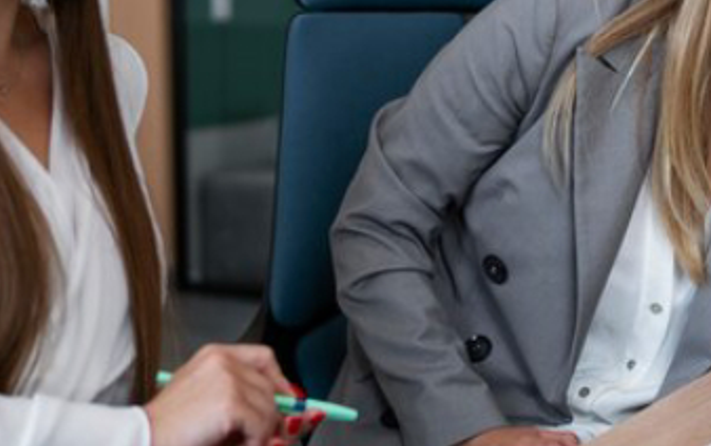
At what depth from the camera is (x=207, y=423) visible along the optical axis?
45.0 inches

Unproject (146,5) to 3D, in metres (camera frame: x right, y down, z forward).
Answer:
(-0.64, -0.67, 5.15)

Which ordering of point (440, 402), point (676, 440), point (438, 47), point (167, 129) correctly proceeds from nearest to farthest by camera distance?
point (676, 440) → point (440, 402) → point (438, 47) → point (167, 129)

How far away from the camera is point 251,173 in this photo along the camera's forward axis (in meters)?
5.21

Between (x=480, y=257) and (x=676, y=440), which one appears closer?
(x=676, y=440)

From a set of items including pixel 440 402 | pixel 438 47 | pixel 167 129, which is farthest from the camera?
pixel 167 129

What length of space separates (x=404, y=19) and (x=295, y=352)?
0.39 meters

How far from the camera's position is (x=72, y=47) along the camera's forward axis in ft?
4.43

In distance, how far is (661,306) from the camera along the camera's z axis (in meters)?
1.66

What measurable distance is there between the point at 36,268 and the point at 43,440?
0.14 m

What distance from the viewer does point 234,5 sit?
5.15m

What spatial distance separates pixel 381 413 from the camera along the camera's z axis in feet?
5.49

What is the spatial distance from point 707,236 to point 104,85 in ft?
2.13

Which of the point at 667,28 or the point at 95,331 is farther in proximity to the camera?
the point at 667,28

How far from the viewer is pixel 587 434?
5.32ft

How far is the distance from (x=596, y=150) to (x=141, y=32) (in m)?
3.68

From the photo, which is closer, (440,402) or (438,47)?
(440,402)

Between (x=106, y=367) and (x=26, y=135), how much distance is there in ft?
0.61

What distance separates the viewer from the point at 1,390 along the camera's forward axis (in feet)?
3.90

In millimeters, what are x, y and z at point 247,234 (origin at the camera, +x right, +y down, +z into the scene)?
(-334, 35, 5213)

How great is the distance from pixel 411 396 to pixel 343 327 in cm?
31

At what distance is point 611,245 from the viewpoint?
1.63 metres

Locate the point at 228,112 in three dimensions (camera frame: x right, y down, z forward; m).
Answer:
(-0.40, -0.35, 5.22)
